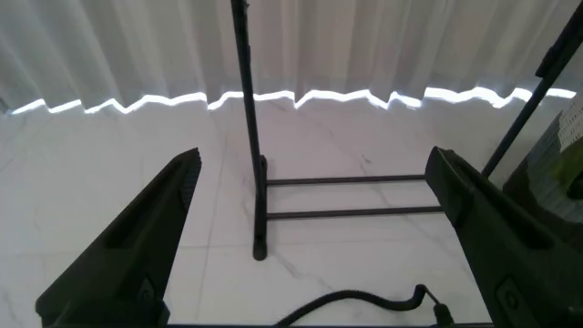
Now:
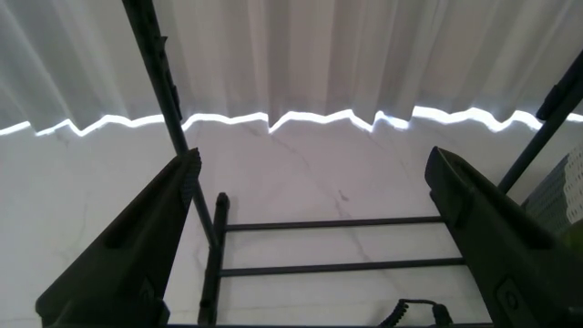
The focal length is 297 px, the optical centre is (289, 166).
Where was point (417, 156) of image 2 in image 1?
[429, 128]
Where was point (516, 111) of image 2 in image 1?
[516, 89]
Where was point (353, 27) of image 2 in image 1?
[372, 13]
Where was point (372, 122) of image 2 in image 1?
[387, 101]
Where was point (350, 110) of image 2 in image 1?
[367, 90]
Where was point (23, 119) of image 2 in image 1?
[75, 98]
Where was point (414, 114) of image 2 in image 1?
[426, 94]
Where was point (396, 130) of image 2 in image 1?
[409, 109]
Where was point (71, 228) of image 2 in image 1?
[132, 184]
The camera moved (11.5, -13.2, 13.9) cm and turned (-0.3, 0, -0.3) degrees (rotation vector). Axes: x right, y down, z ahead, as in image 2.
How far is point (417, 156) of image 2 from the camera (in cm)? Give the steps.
In image 1: (429, 128)
Lens distortion: small
Without the rotation = (429, 128) rotated by (0.3, 0, 0.3) degrees = (429, 127)
Shift in y = 127 - 156 = -29 px
Pixels from centre = 127 - 166 = -39 px
Depth = (focal length * move down - pixels from centre * move ahead) / shift = (297 * (-13.2) - (-39) * 13.9) / (-29) = (-3920.4 - (-542.1)) / (-29) = -3378.3 / (-29) = 116.5 cm
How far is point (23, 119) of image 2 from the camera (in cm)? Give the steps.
In image 1: (75, 98)
Lens distortion: small
Without the rotation = (75, 98) rotated by (0.3, 0, 0.3) degrees = (75, 95)
Shift in x = 75 - 23 = 52 px
Pixels from centre = 75 - 289 = -214 px
Depth = (focal length * move right - pixels from centre * move ahead) / shift = (297 * 11.5 - (-214) * 13.9) / 52 = (3415.5 - (-2974.6)) / 52 = 6390.1 / 52 = 122.9 cm
